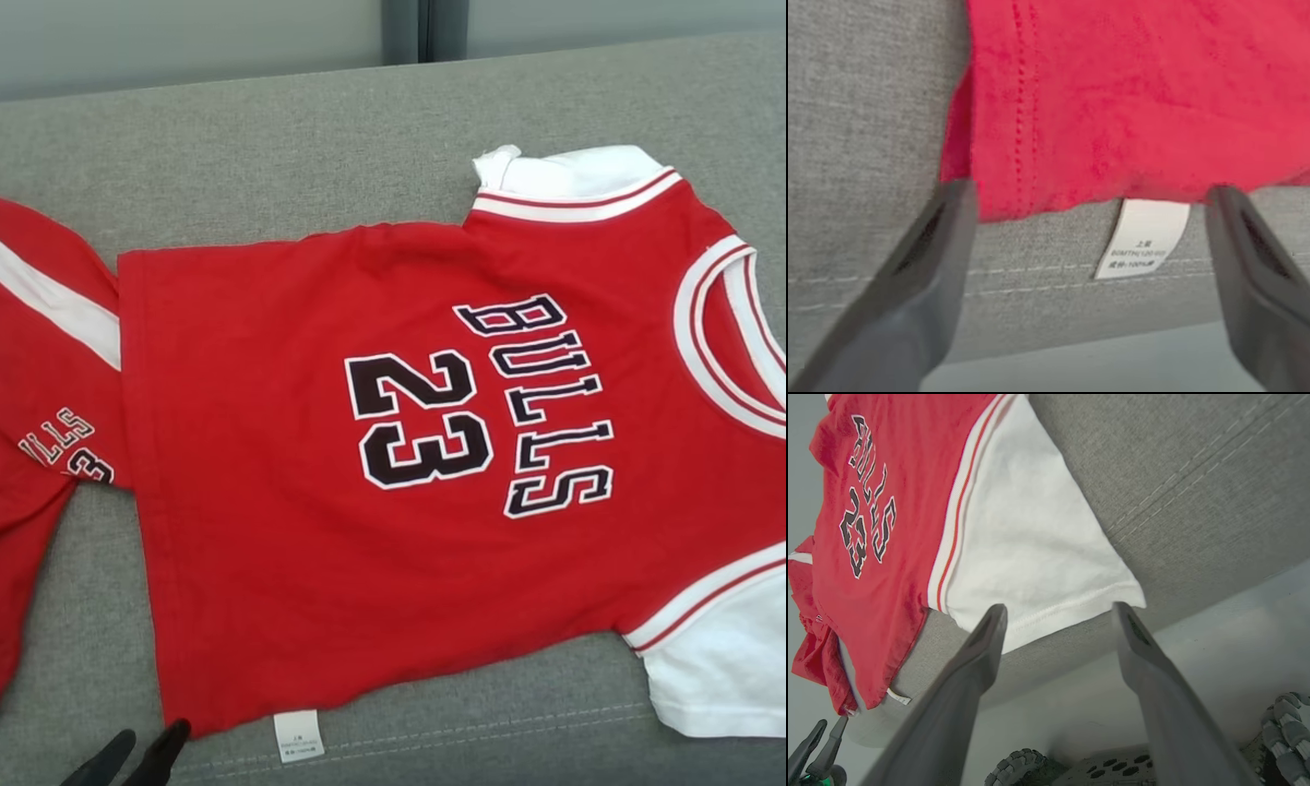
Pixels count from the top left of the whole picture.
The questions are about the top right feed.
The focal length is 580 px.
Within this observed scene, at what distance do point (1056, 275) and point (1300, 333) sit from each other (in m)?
0.099

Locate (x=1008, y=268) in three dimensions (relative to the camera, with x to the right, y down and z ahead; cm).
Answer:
(-1.1, 2.0, 15.7)

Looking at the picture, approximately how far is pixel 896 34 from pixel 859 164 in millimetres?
30

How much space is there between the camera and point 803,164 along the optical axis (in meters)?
0.118

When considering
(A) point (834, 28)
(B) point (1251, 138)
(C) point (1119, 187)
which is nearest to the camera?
(A) point (834, 28)

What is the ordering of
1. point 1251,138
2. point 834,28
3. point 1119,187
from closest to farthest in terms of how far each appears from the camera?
point 834,28
point 1119,187
point 1251,138

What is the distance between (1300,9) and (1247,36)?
1.43 inches

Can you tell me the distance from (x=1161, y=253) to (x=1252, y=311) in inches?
4.24

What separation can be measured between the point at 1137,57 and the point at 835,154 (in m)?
0.088

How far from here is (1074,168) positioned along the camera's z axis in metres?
0.152

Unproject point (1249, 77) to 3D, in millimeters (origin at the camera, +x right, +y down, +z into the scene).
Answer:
(70, -41, 196)

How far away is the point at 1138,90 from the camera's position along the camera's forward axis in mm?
165

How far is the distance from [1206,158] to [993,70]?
0.082 meters

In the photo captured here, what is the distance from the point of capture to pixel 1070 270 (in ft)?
0.561

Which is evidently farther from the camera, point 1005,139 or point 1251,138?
point 1251,138

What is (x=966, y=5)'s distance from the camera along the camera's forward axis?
0.134 meters

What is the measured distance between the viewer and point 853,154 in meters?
0.123

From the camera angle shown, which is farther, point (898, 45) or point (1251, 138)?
point (1251, 138)

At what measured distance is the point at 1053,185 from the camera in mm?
147

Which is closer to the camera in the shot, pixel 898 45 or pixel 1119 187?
pixel 898 45

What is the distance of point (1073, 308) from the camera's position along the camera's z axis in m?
0.179

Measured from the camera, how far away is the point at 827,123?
0.392 ft

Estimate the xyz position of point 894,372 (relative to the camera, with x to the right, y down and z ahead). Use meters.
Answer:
(-0.019, 0.022, 0.074)
